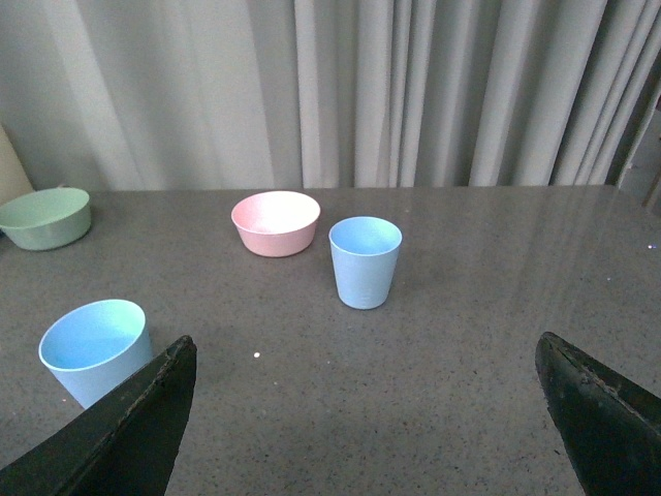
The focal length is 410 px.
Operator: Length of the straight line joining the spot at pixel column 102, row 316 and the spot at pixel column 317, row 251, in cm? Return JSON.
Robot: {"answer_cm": 27.9}
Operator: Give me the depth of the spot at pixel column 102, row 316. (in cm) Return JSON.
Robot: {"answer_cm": 35.4}
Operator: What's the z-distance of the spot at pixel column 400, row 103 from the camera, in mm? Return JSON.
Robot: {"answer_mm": 633}
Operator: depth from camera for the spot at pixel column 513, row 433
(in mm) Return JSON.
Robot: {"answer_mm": 331}
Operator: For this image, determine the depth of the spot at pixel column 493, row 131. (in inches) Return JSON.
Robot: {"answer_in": 26.6}
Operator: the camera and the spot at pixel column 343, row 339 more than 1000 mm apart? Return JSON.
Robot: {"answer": false}
